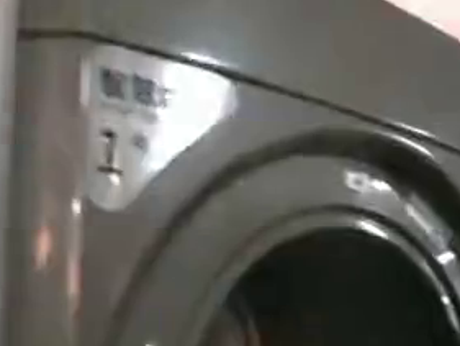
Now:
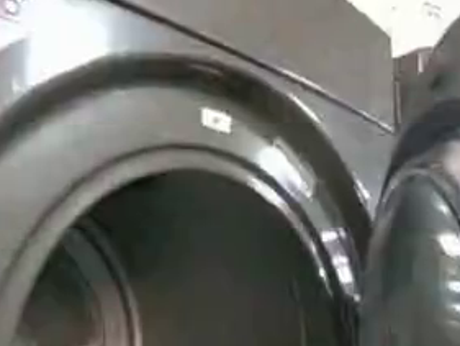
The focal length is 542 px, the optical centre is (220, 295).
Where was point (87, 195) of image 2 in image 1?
[247, 258]
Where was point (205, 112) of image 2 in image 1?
[347, 176]
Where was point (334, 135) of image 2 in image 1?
out of view
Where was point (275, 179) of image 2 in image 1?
[409, 232]
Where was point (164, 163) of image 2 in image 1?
[310, 224]
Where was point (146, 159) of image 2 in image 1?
[295, 222]
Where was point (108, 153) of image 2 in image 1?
[266, 220]
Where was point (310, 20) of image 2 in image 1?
[444, 81]
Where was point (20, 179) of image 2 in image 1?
[198, 247]
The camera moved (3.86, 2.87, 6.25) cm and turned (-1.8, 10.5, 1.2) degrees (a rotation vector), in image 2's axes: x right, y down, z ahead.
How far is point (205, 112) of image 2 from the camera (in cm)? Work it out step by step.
Match in image 1: (347, 176)
Lens distortion: small
With the camera's turn undone = (347, 176) rotated by (1.8, -10.5, -1.2) degrees = (243, 160)
Parallax in y = 160 - 112 = 48 px
Pixels from centre = 160 - 295 = -135 px
Depth = (focal length * move down - pixels from centre * move ahead) / parallax = (542 * 2.87 - (-135) * 6.25) / 48 = (1555.54 - (-843.75)) / 48 = 2399.29 / 48 = 50.0 cm
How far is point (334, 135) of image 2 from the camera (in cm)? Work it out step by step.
Match in image 1: out of view, so can't triangulate
Depth by eye ~ 60.7 cm
